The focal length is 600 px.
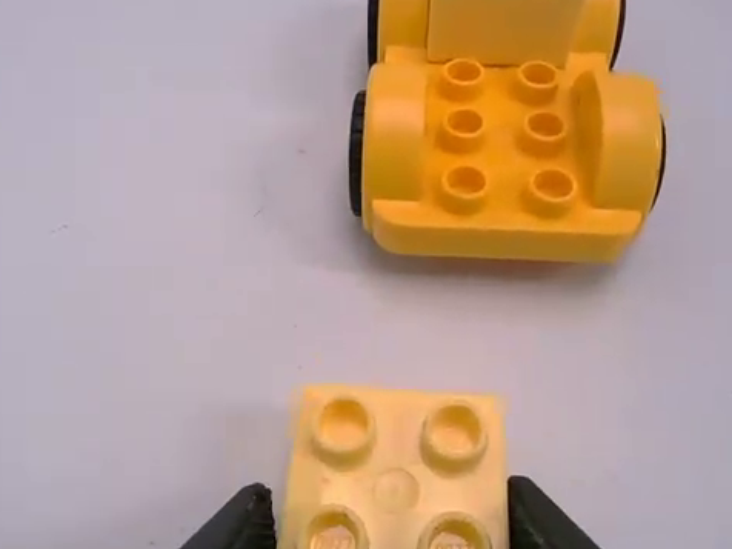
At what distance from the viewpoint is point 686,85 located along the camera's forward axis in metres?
0.162

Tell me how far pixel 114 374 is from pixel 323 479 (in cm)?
5.5

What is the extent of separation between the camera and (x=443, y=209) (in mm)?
114

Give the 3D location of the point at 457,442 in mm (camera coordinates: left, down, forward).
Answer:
(-14, 25, 88)

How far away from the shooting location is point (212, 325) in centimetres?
12.4

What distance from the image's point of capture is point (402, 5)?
0.140 m

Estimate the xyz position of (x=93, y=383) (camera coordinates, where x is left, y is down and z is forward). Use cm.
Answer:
(5.3, 2.1, 11.7)

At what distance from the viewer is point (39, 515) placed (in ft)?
0.340

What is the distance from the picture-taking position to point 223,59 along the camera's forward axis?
17.3 centimetres

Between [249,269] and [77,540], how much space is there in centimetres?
6.0

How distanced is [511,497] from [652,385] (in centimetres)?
4.7

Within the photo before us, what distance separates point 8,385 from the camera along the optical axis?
11.8 centimetres

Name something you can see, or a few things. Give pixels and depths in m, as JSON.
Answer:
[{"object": "yellow wheeled chassis", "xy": [502, 237], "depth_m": 0.113}, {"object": "yellow block", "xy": [397, 491], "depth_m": 0.084}]

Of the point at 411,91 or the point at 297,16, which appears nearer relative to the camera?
the point at 411,91

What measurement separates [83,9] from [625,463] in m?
0.195

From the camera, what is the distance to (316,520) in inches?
3.15

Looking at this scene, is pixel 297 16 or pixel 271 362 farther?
pixel 297 16
